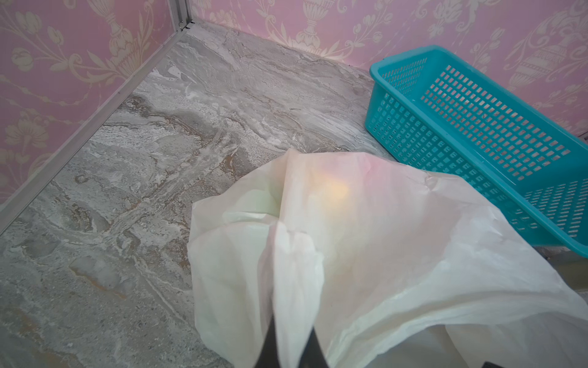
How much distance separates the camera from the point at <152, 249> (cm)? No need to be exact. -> 24
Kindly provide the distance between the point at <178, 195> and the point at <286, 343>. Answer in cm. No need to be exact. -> 26
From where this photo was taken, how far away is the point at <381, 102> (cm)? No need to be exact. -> 34
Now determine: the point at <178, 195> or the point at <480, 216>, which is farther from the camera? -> point at <178, 195>
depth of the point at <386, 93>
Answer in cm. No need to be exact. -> 33
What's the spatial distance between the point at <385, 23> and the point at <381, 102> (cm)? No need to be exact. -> 27
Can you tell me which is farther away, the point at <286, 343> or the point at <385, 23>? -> point at <385, 23>
